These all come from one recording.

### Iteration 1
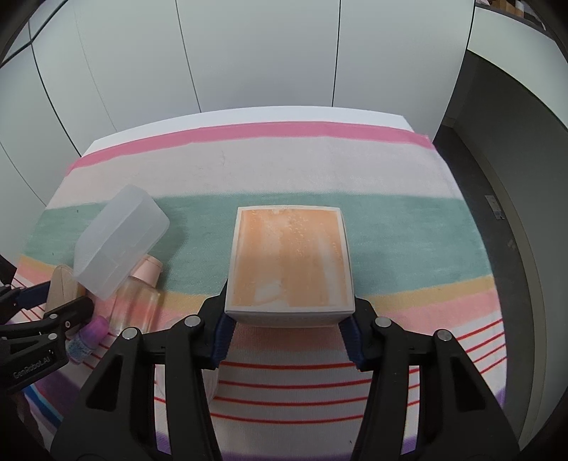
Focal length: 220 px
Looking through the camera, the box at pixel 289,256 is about 9.0cm away.

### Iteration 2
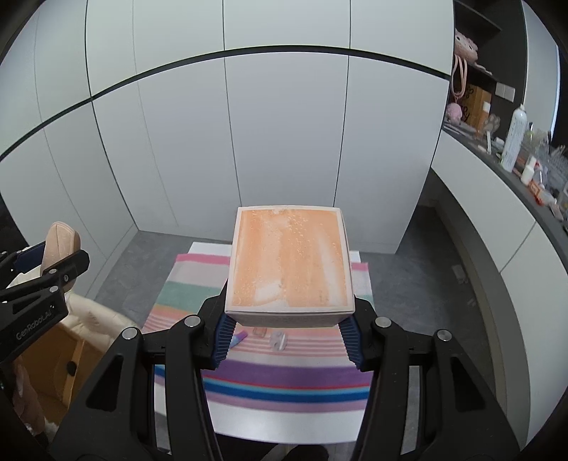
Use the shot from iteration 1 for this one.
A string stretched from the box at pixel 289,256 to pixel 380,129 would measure 22.3cm.
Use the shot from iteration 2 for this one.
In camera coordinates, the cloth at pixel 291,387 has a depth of 36.8cm.

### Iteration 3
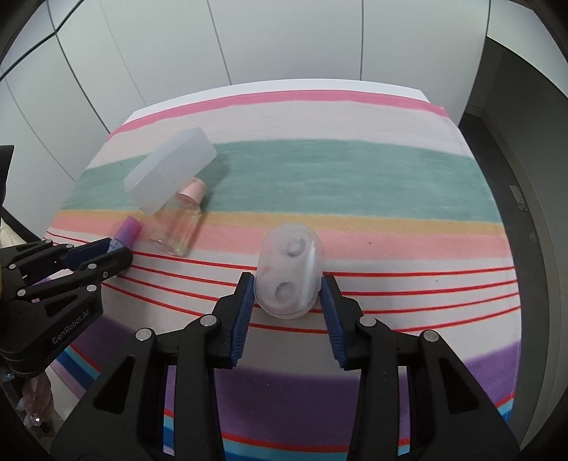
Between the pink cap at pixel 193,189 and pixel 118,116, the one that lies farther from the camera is pixel 118,116.

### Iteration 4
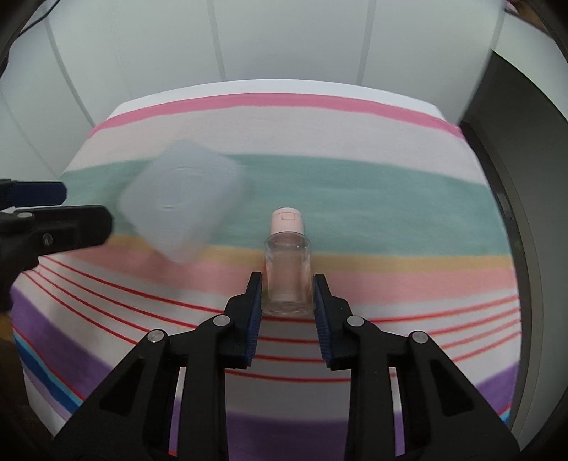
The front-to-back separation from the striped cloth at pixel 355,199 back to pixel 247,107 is 6.2cm.
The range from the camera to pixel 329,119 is 20.9cm.
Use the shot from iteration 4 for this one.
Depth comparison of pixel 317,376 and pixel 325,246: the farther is pixel 325,246.
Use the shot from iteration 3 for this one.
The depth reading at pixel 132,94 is 70.5cm.
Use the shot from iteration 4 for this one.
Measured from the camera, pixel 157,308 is 12.2cm away.
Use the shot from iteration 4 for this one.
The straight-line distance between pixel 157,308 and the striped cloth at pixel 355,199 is 16.4cm.
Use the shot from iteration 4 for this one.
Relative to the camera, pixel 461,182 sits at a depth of 17.1cm.
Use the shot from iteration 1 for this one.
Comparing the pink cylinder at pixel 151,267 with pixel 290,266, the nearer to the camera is pixel 290,266.
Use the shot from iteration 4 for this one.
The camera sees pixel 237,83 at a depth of 25.8cm.
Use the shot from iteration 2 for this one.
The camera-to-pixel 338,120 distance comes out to 77.4cm.
